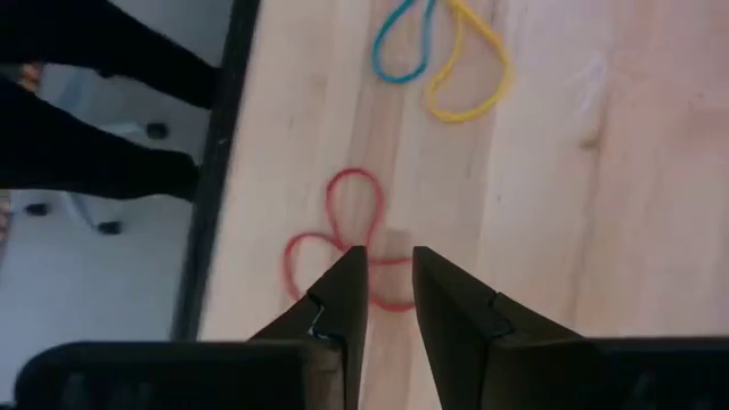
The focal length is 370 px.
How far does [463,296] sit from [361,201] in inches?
4.53

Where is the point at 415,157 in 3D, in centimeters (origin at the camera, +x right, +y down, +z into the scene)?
(2.6, -2.2, 18.1)

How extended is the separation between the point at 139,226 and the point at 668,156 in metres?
1.437

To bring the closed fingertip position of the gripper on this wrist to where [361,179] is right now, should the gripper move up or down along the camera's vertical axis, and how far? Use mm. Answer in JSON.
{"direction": "up", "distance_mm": 30}

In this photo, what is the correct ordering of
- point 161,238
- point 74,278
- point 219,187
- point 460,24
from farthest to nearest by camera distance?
1. point 74,278
2. point 161,238
3. point 219,187
4. point 460,24

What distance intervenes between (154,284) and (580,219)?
1.351 m

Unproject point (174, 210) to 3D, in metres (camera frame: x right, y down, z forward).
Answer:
(-0.626, 0.026, 1.235)

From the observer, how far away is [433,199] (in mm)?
176

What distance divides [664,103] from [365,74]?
0.133 meters

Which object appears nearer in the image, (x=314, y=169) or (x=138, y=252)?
(x=314, y=169)

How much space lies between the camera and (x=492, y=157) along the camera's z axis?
17.0 cm

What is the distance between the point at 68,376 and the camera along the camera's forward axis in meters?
0.034

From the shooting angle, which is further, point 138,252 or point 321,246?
point 138,252

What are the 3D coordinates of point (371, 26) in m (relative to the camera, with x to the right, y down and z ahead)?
(0.005, -0.093, 0.196)

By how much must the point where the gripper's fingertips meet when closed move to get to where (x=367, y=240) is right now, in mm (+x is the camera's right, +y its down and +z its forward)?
(-8, 0, 74)

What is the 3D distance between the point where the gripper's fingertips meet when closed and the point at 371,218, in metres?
0.076

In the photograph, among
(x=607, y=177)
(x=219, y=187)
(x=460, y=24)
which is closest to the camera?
(x=607, y=177)

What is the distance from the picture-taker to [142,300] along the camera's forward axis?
123.2 cm

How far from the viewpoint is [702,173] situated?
0.146 metres

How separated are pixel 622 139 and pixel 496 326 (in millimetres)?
135

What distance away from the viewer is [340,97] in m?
0.197

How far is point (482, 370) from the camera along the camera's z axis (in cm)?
6.4

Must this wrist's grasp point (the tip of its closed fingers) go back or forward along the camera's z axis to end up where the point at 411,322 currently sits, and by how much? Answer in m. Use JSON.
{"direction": "forward", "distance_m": 0.063}

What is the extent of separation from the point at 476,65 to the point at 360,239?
10.1cm

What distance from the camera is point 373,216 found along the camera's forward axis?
0.184m

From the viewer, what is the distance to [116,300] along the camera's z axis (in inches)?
49.83
